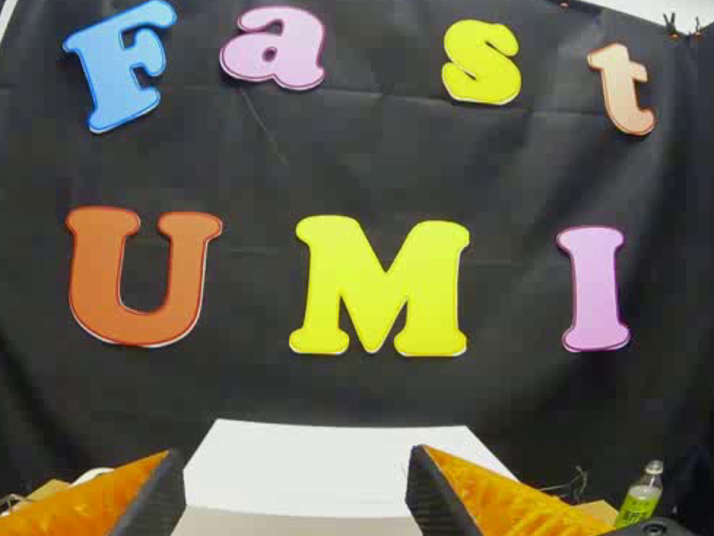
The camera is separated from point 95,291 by 758mm.
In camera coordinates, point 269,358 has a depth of 803mm.
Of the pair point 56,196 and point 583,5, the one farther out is point 583,5.
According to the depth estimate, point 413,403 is 831mm from the camera.
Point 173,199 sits 794mm from the camera.
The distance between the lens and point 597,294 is 845mm.
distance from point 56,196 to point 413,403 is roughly 817mm
